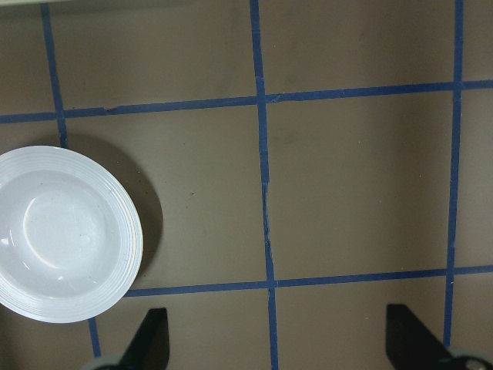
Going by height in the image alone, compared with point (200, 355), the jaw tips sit higher.
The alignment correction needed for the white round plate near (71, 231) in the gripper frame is 238 millimetres to the left and 34 millimetres down.
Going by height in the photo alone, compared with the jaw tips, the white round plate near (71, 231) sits higher.
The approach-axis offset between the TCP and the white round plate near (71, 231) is 293 millimetres.
